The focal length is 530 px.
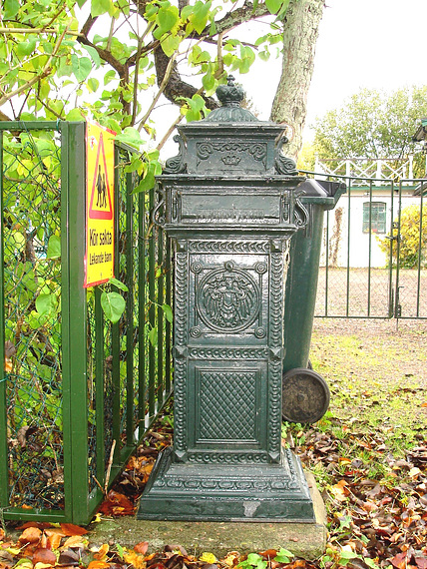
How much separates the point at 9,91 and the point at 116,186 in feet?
3.73

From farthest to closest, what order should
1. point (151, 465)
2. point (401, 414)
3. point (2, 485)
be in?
point (401, 414), point (151, 465), point (2, 485)

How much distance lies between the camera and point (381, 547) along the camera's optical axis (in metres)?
2.80

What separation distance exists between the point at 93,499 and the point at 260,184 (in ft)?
6.17

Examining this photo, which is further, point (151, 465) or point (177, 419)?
point (151, 465)

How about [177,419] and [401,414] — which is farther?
[401,414]

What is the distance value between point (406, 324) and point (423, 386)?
3.59m

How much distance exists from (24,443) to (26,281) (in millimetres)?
911

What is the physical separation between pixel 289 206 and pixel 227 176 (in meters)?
0.38

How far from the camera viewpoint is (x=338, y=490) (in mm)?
3387

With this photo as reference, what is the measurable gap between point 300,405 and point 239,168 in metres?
2.35

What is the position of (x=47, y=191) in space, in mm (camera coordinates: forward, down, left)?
(2867, -506, 901)

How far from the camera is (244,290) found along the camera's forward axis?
9.76 feet

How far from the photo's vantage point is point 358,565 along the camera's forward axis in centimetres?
260

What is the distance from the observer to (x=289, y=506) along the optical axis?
2865 millimetres

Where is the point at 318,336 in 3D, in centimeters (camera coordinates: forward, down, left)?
(816, 80, -162)

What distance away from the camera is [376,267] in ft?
63.8

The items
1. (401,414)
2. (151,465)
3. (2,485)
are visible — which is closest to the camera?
(2,485)

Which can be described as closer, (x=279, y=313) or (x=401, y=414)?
(x=279, y=313)

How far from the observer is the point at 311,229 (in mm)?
4441

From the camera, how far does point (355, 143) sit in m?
36.8

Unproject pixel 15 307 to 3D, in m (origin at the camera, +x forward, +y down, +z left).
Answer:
(3.00, 0.13, 1.12)

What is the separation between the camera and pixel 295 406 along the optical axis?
4.45 metres
